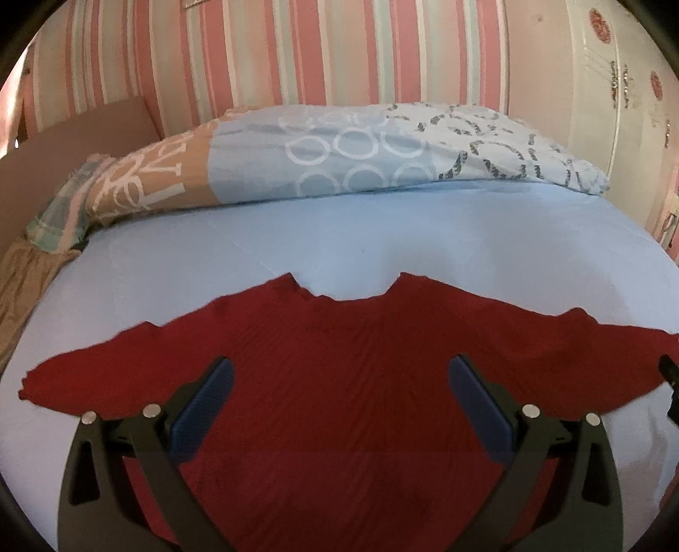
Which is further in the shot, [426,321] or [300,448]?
[426,321]

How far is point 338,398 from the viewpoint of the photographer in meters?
0.205

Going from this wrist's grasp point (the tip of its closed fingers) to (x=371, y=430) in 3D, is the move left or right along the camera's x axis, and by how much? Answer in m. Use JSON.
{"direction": "right", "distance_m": 0.026}

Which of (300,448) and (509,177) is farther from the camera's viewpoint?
(509,177)

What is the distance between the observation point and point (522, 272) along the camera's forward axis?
315 millimetres

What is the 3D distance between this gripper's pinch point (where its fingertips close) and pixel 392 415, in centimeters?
10.5

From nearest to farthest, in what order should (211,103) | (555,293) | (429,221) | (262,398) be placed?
(262,398)
(555,293)
(429,221)
(211,103)

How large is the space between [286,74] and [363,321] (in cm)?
144.1

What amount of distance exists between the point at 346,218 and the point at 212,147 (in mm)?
380

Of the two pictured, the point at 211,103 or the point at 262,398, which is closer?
the point at 262,398

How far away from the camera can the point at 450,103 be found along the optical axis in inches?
45.46

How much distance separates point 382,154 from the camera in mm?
493

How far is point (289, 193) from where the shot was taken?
0.529 m

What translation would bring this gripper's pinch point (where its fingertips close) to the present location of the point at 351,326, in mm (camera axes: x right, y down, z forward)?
(12, 13, 132)

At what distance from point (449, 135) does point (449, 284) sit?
0.457 metres

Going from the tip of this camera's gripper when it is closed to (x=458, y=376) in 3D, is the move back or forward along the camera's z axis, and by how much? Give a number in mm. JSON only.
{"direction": "back", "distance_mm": 30}

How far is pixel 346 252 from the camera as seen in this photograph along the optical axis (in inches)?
14.87

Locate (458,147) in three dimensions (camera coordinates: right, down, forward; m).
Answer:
(0.268, -0.299, 0.494)

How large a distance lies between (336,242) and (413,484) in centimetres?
33.5

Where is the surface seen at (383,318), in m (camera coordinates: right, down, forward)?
(0.046, 0.040, 0.267)

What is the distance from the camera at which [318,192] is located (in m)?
0.530

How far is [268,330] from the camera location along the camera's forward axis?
0.266 metres

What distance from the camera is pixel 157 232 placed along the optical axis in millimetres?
508

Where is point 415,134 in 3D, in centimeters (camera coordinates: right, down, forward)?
(17.1, -32.6, 50.7)

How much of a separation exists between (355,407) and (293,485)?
8.4 cm

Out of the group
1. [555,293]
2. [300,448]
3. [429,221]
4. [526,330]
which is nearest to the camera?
[300,448]

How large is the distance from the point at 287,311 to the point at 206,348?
0.102 meters
